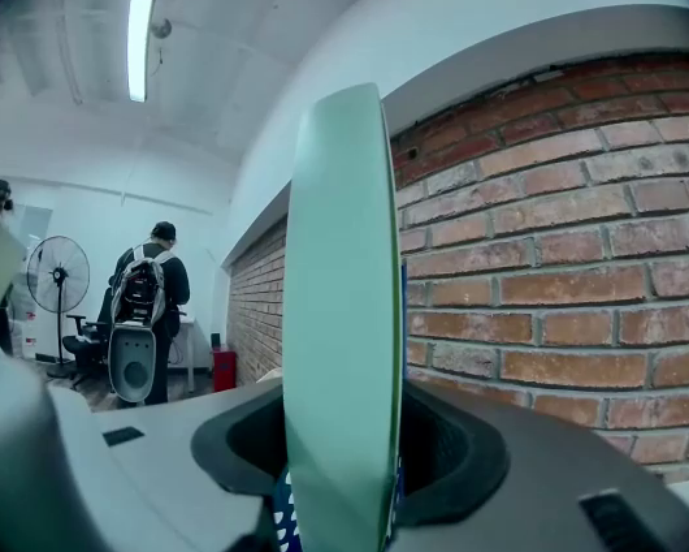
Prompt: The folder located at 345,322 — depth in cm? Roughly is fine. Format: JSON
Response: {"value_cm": 6}

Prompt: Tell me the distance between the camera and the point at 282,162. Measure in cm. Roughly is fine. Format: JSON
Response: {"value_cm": 80}

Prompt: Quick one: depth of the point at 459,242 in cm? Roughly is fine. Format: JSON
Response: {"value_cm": 33}

